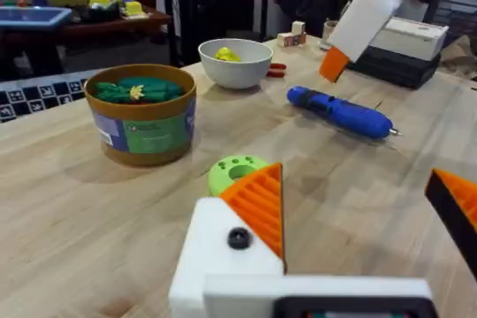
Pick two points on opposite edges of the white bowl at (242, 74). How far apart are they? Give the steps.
Actual span ≈ 13.1 cm
Edge pixels: (202, 64), (269, 64)
Span in pixels = 269 - 202 = 67 px
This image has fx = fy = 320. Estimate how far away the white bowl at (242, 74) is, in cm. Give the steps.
Distance from the camera = focal length * actual span / span in pixels = 320 * 13.1 / 67 = 62.6 cm
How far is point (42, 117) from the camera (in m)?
0.521
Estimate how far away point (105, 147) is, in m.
0.440
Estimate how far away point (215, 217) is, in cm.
14.1
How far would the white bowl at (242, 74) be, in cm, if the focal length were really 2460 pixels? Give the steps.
Distance from the camera = focal length * actual span / span in pixels = 2460 * 13.1 / 67 = 481.0 cm
